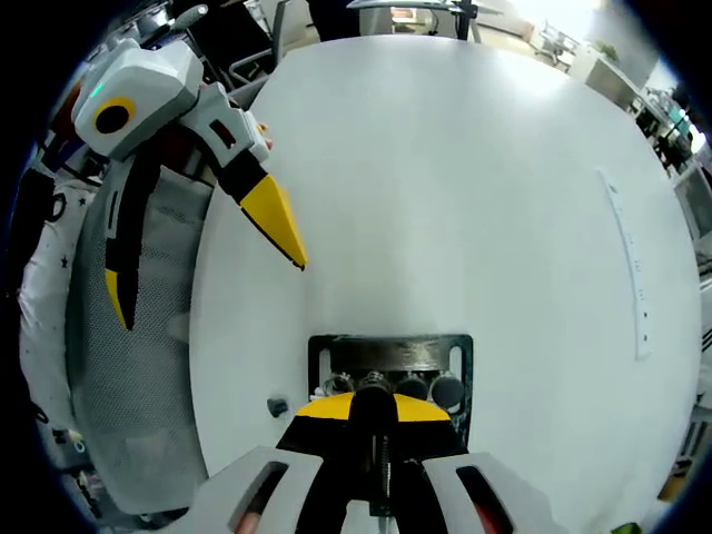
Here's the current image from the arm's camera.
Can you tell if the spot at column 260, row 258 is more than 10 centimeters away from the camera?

yep

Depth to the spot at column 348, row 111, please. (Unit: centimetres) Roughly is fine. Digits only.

26

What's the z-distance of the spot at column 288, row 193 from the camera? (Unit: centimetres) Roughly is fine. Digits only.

24

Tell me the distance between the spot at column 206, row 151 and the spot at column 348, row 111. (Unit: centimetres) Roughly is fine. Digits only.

24

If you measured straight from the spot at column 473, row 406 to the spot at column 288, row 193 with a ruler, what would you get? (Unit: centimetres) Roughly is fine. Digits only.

28

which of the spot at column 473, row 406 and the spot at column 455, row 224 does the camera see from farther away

spot at column 455, row 224

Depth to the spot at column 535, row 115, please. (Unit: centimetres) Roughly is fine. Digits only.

24

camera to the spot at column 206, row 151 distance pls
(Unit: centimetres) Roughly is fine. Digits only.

9

